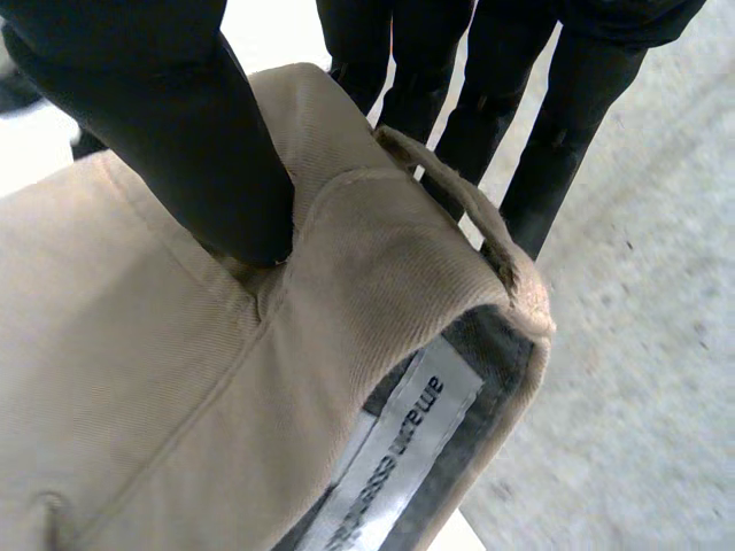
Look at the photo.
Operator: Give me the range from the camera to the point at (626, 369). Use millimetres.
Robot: 578 mm
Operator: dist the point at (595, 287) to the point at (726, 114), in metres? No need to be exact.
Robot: 0.27 m
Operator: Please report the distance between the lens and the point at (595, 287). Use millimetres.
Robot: 614 mm
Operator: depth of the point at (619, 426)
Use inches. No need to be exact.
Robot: 22 in
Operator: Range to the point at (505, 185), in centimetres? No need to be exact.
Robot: 70 cm
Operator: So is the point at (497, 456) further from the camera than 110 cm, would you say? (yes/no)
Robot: no
